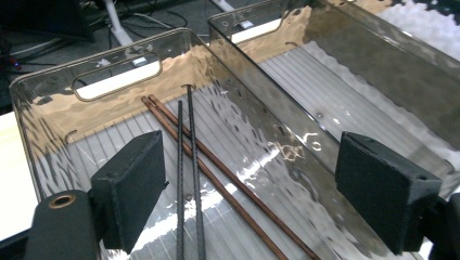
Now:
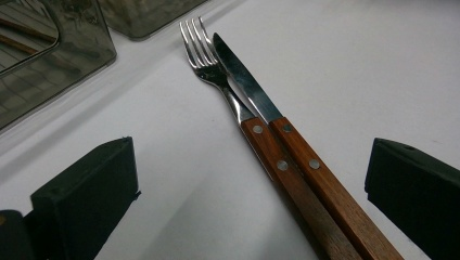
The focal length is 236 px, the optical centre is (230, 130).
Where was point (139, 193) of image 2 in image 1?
on the gripper
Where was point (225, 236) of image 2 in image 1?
out of view
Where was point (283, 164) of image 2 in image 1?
out of view
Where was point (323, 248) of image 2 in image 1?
out of view
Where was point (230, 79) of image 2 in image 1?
out of view
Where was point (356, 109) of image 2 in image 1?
out of view
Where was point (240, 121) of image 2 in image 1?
out of view
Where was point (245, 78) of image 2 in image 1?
out of view
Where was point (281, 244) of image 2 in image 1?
out of view
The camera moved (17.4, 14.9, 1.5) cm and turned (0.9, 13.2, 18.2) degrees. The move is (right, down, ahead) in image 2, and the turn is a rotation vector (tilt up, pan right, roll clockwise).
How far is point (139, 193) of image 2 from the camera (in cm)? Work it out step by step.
Match in image 1: it moves with the camera, so can't triangulate
Estimated depth ≈ 12.3 cm
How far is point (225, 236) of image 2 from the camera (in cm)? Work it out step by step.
Match in image 1: out of view, so can't triangulate
Estimated depth ≈ 11.4 cm
